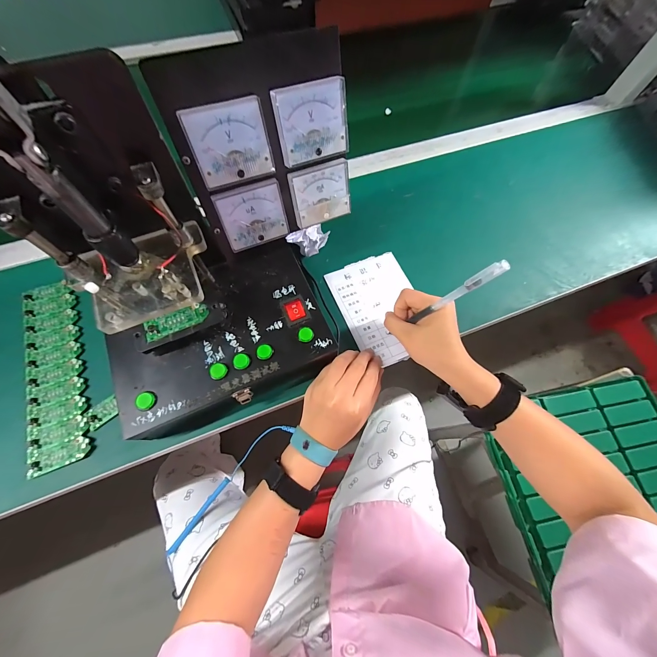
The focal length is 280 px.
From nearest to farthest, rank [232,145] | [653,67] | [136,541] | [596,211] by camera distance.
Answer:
[232,145]
[596,211]
[653,67]
[136,541]

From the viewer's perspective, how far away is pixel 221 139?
24.0cm

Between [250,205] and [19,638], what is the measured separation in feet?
4.088

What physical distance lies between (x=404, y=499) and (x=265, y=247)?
0.428 metres

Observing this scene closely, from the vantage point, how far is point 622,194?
0.452 meters

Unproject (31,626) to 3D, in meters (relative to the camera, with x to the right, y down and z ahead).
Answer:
(-0.773, 0.777, 0.734)

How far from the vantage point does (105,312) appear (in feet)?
0.730

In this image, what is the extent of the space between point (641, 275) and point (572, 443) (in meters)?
1.357

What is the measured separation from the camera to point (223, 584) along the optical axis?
0.868 feet

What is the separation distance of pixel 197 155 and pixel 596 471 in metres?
0.459

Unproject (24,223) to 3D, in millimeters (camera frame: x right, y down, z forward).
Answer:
(-201, -69, 187)

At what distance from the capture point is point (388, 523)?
1.395 feet

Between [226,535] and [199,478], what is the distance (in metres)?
0.267

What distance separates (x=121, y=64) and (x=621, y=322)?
142.8 cm

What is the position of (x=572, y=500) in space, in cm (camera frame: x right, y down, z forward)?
(23.2, 16.4, 26.8)

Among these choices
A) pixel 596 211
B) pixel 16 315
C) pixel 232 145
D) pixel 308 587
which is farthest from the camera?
pixel 596 211

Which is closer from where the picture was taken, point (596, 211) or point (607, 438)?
point (596, 211)

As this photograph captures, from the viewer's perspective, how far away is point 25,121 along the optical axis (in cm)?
13.8

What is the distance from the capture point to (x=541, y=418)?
0.977 feet

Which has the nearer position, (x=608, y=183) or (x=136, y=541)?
(x=608, y=183)

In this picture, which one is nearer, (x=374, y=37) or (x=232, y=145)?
(x=232, y=145)

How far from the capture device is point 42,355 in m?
0.326

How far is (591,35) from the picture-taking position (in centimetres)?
62.5
